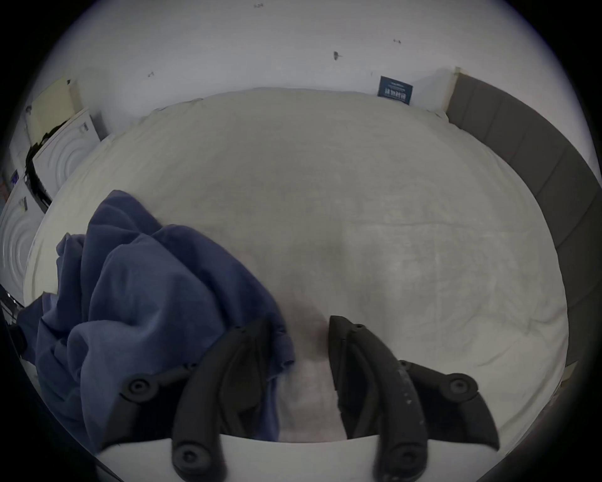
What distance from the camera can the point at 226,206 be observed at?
15.4 centimetres

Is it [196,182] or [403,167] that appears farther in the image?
[403,167]

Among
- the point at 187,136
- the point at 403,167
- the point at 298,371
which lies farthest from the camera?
the point at 187,136

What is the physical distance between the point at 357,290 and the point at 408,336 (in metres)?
0.050

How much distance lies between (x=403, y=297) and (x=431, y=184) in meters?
0.166

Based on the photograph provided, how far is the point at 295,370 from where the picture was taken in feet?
0.295

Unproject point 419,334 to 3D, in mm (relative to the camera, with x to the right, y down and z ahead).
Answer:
(84, 65, 96)

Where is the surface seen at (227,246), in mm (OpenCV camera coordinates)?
(-58, 4, 133)

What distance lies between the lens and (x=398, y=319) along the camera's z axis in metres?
0.103

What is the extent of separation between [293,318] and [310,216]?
82mm

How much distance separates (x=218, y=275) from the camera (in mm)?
109

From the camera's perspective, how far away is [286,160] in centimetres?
19.5

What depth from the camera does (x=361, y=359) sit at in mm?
60

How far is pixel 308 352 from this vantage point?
9.6cm

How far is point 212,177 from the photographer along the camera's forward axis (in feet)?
0.585

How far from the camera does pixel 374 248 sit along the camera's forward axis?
13.3 cm

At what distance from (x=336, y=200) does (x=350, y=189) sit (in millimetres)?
24

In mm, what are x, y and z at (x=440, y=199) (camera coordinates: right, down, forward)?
(170, -51, 169)

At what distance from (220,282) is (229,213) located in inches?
2.66

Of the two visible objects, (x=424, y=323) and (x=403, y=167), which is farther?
(x=403, y=167)

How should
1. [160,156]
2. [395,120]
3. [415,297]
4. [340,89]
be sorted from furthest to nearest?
[340,89] → [395,120] → [160,156] → [415,297]

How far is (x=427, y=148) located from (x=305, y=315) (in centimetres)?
35.1

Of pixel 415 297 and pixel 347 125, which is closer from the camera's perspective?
pixel 415 297
